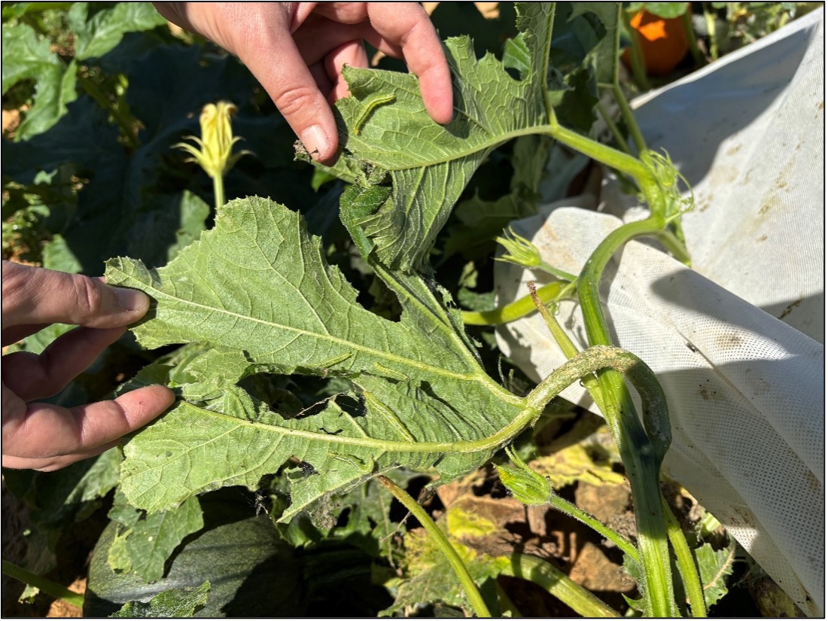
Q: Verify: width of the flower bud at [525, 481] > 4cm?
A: Nope
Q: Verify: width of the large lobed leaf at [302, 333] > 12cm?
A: Yep
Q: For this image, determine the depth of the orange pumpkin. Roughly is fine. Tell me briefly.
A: It's roughly 98cm from the lens.
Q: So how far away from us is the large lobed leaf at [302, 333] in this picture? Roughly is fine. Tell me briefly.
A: 55cm, roughly.
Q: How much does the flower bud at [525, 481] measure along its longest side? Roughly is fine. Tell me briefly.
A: It's 3cm long.
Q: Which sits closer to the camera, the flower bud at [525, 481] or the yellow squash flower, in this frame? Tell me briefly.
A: It's the flower bud.
